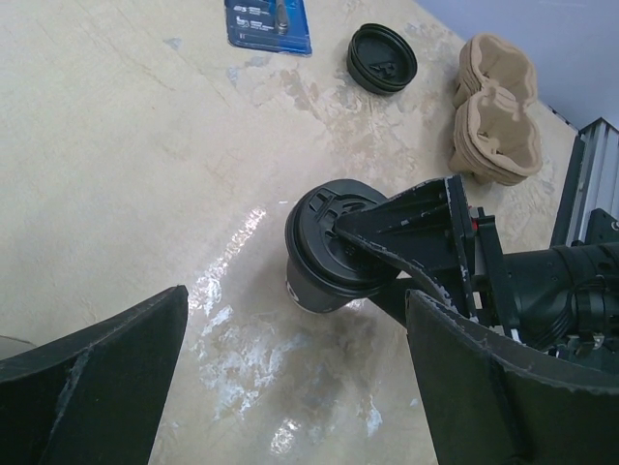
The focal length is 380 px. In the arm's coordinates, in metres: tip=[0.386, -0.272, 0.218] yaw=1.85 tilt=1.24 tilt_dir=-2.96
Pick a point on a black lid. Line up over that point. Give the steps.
Black lid: pixel (381, 62)
Where the gripper would land: (238, 348)
Gap right in the picture ≈ 0.151 m
Gap up in the picture ≈ 0.355 m
Picture right, in the arm's axes = (cos(yaw), sin(yaw)) = (cos(1.85), sin(1.85)) = (-0.276, 0.961)
Picture up, in the arm's axes = (-sin(yaw), cos(yaw)) = (-0.961, -0.276)
Move = gap right * picture right + gap up * picture up = 0.151 * (-0.276, 0.961) + 0.355 * (-0.961, -0.276) = (-0.383, 0.047) m
Goal = tip + move = (0.386, -0.272) + (-0.383, 0.047) = (0.003, -0.225) m
Length of the move = sqrt((-0.383)^2 + 0.047^2) = 0.386 m
Already lined up (within 0.02 m)? 0.386 >= 0.02, so no
